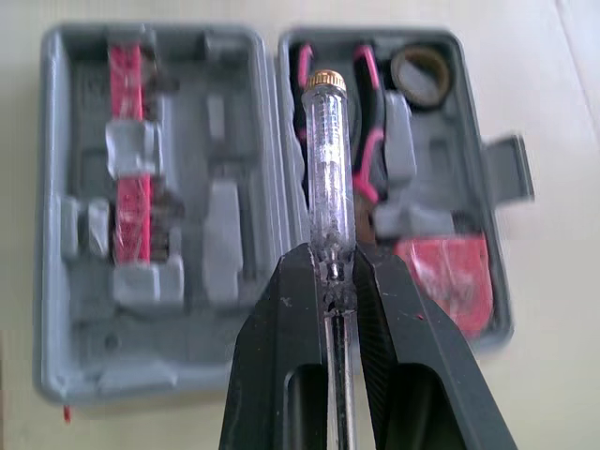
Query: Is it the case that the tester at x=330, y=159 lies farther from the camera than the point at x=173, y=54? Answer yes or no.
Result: no
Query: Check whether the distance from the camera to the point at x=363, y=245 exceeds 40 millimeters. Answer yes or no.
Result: yes
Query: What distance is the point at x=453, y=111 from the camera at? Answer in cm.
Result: I'd say 23.7 centimeters.
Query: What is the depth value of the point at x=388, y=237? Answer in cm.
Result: 21.4 centimeters.
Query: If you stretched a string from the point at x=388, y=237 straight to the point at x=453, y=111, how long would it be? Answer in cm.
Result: Looks like 9.7 centimeters.
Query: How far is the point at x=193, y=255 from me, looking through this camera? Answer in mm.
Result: The depth is 197 millimeters.
